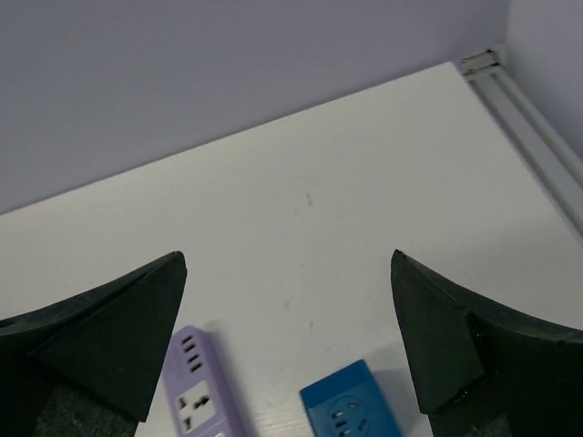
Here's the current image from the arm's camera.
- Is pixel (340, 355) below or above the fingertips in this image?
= below
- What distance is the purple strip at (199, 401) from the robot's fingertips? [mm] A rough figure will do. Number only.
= 250
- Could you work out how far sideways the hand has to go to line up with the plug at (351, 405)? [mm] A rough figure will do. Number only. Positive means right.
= +45
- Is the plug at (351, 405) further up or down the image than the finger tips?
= down
